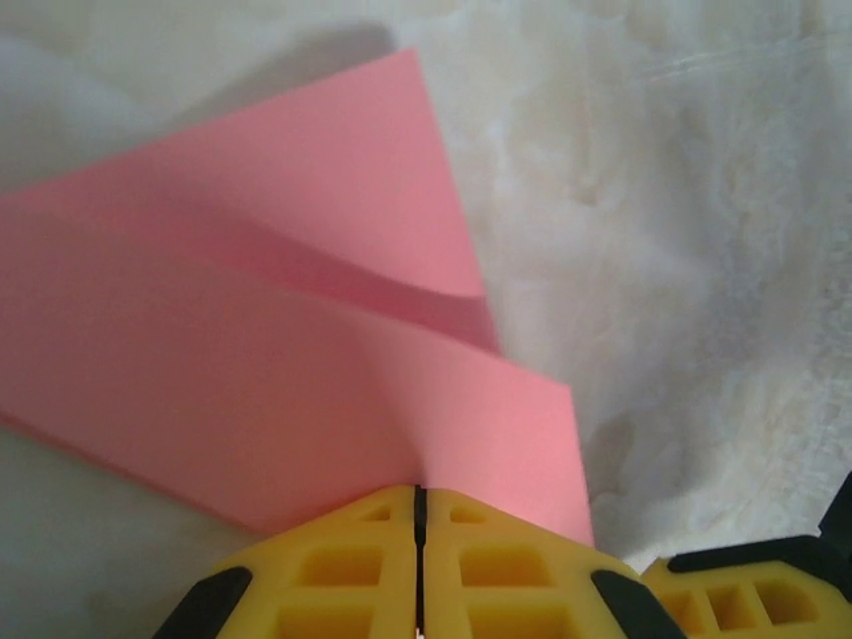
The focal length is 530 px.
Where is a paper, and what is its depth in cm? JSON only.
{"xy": [246, 322], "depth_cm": 7.1}
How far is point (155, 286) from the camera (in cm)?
6.5
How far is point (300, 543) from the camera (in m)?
0.071
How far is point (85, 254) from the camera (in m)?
0.061
